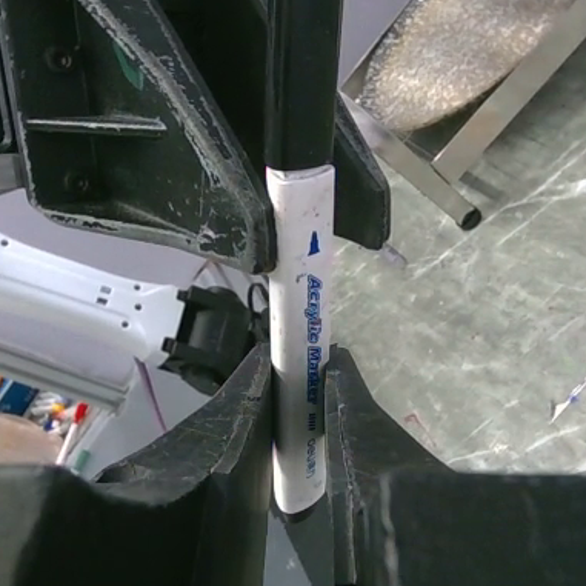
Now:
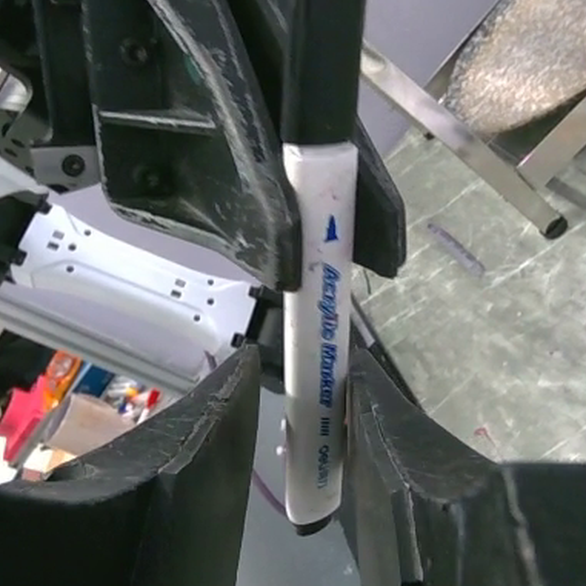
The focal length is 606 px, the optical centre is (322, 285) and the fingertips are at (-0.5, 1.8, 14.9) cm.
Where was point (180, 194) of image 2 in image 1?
[116, 197]
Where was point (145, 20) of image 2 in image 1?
[69, 28]
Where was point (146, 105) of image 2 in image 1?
[73, 111]
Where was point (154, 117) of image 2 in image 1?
[91, 122]
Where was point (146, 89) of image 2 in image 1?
[73, 96]
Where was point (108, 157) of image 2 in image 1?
[35, 164]
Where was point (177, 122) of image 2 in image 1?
[119, 126]
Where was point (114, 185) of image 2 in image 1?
[43, 191]
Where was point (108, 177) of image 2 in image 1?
[36, 184]
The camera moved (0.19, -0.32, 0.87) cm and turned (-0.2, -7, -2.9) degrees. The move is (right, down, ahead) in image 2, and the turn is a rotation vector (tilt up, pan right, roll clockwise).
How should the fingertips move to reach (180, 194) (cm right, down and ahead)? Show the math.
In image 1: (116, 197)
Lens distortion: too large to triangulate
Depth ≈ 14.9 cm
Right of the camera = (x - centre x) · depth / focal length = (180 - 322) · 14.9 / 606 = -3.5 cm
Down from the camera = (y - centre y) · depth / focal length = (194 - 285) · 14.9 / 606 = -2.2 cm
From the fingertips = (right, down, depth) - fingertips = (-3.5, -2.2, 14.9) - (-0.5, 1.8, 14.9) = (-3.0, -4.0, 0.0) cm
Between the fingers? no
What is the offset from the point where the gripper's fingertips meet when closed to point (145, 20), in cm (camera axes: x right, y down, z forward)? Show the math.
In image 1: (69, 28)
Lens distortion: small
Corrected for the turn = (69, 28) rotated by (0.2, 7, 2.9) degrees = (164, 26)
Shift in x = 164 - 145 = 19 px
Pixels from centre = 164 - 322 = -158 px
Depth = (focal length · move right - pixels from centre · move ahead) / shift = (606 · 0.19 - (-158) · 0.87) / 19 = (115.14 - (-137.46)) / 19 = 252.6 / 19 = 13.3 cm
Right of the camera = (x - centre x) · depth / focal length = (145 - 322) · 13.3 / 606 = -3.9 cm
Down from the camera = (y - centre y) · depth / focal length = (20 - 285) · 13.3 / 606 = -5.8 cm
From the fingertips = (right, down, depth) - fingertips = (-3.9, -5.8, 13.3) - (-0.5, 1.8, 14.9) = (-3.4, -7.6, -1.6) cm
Between the fingers? no
